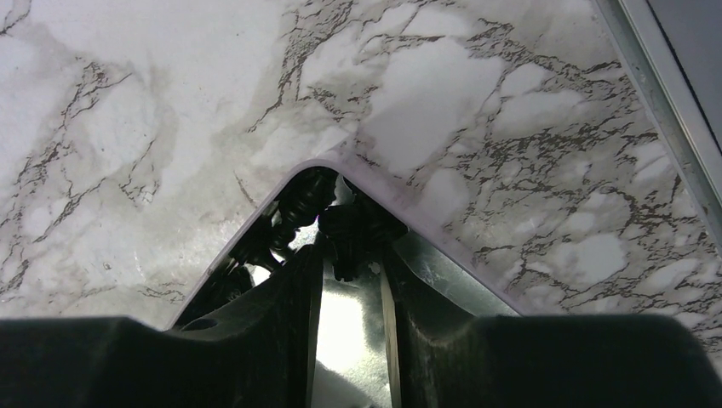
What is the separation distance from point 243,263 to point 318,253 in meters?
0.04

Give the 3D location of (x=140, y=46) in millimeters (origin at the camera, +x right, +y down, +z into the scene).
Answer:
(-89, -64, 146)

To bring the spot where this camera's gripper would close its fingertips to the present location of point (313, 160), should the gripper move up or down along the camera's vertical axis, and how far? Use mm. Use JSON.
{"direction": "up", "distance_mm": 38}

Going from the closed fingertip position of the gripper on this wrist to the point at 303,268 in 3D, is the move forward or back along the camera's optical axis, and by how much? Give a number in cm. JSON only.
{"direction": "back", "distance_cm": 3.6}

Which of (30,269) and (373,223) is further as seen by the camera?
(30,269)

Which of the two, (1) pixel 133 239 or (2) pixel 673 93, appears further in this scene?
(2) pixel 673 93

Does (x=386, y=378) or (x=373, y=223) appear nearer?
(x=373, y=223)

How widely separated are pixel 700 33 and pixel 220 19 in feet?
0.72

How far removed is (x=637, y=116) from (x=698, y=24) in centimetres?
8.1

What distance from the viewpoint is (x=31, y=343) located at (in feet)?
0.11

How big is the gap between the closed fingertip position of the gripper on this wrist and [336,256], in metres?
0.01

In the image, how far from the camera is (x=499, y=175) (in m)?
0.15

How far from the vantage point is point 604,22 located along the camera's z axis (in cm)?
13.5

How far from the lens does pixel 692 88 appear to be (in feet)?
0.60

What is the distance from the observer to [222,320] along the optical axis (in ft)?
0.25

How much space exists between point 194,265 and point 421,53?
0.431ft

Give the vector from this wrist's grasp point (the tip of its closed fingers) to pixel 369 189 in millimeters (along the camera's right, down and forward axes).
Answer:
(8, -26, 3)

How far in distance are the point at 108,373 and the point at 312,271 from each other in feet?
0.29

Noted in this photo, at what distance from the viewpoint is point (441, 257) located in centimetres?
15.7

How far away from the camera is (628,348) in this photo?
3.2 cm

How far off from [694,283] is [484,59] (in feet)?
0.43

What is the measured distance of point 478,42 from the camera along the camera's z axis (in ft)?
0.46

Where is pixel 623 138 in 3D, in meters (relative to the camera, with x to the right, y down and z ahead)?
(0.103, -0.026, 0.144)

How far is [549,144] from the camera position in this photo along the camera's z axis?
0.15m

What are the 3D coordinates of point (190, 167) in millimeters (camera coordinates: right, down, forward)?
(-73, -16, 155)
